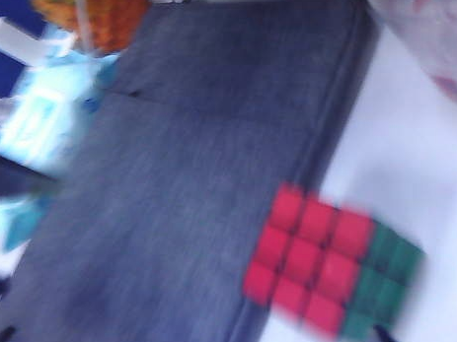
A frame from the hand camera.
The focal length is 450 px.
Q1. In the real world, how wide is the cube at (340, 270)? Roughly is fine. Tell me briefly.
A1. I'd say 15 mm.

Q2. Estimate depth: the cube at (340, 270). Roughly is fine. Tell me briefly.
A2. Somewhere near 193 mm.

